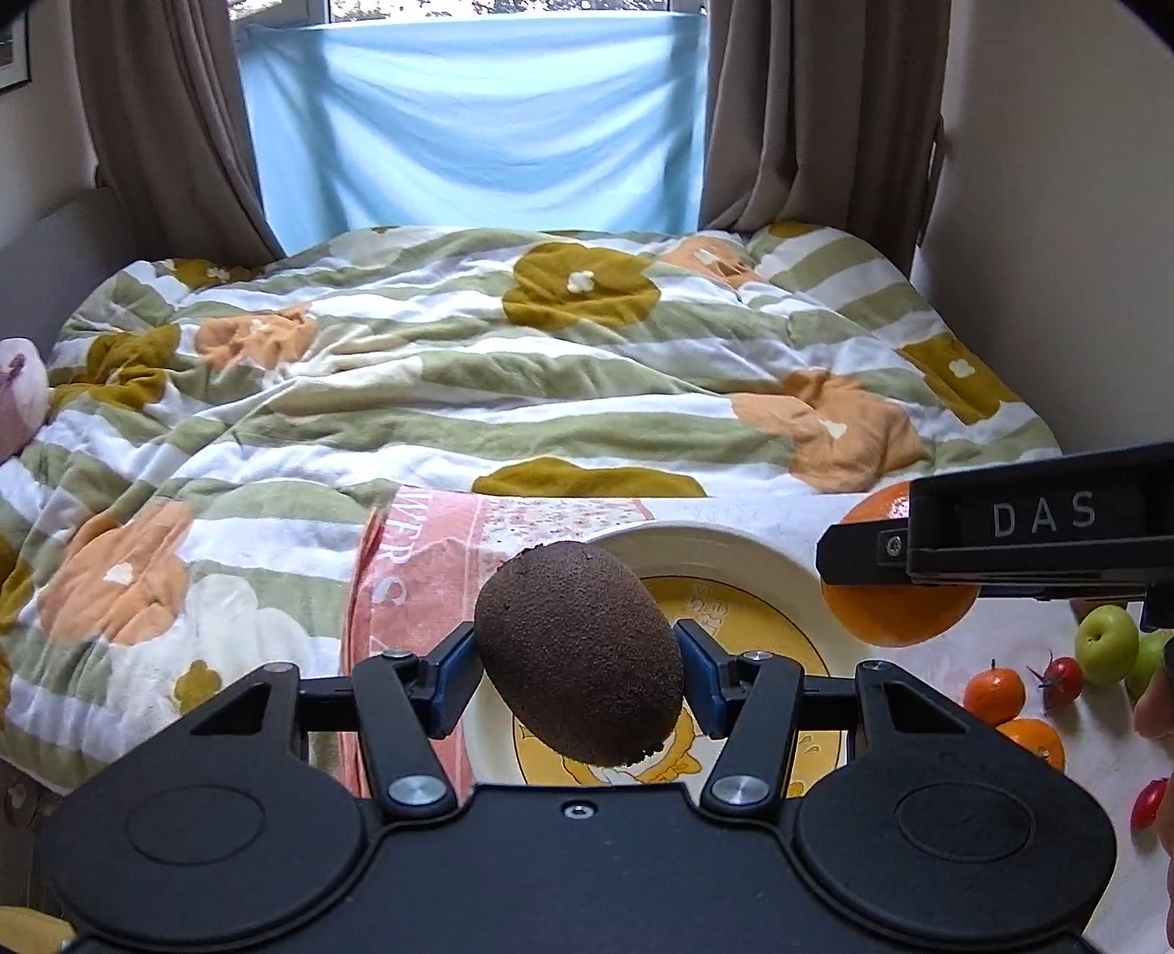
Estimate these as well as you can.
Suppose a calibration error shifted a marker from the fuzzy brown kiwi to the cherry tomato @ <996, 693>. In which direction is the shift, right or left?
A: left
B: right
B
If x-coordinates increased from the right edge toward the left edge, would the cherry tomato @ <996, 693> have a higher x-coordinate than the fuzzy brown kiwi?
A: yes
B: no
B
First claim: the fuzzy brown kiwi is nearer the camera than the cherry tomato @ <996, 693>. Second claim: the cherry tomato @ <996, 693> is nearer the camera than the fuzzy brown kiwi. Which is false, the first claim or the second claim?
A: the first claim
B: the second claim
B
